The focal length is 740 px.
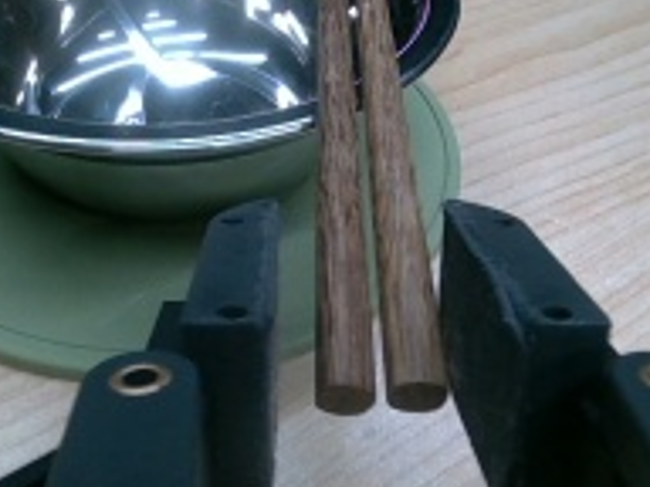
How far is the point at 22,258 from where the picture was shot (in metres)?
0.167

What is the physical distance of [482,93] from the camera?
23.6 cm

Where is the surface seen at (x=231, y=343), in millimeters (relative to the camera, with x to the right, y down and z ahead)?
(-10, 10, 74)

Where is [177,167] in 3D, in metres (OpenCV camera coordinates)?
(-0.030, -0.015, 0.146)

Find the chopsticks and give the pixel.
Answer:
(340,153)

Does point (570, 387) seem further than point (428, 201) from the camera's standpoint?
No

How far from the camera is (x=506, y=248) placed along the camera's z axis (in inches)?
3.50

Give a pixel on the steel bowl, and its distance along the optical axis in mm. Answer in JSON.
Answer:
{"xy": [147, 35], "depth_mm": 210}

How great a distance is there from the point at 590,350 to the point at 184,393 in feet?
0.131

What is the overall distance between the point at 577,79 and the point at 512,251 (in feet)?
0.587

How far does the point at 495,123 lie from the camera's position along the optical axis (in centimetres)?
22.6

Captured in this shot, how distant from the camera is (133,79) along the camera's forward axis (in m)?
0.203

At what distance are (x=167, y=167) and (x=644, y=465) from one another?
0.107 m

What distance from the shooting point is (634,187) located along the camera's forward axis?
209 millimetres

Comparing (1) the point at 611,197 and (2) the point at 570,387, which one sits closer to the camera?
(2) the point at 570,387

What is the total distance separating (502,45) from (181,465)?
0.230 m

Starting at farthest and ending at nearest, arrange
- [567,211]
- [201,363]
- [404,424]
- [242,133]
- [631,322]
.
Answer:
[567,211] → [631,322] → [404,424] → [242,133] → [201,363]

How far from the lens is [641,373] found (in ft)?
0.236

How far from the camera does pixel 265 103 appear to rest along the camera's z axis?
201mm
